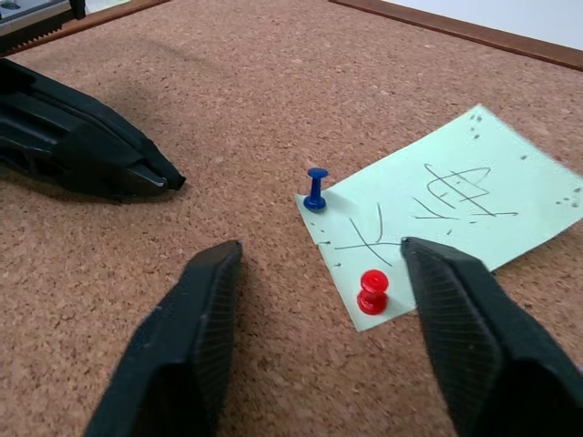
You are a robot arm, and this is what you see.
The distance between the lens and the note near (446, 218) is 11.4 centimetres.
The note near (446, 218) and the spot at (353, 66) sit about 10.8 centimetres from each other.
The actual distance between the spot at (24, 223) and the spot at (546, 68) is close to 23.8 centimetres.
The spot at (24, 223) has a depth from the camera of 12.2 centimetres.
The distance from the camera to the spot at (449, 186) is 12.2 centimetres.
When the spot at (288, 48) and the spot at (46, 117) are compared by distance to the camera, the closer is the spot at (46, 117).
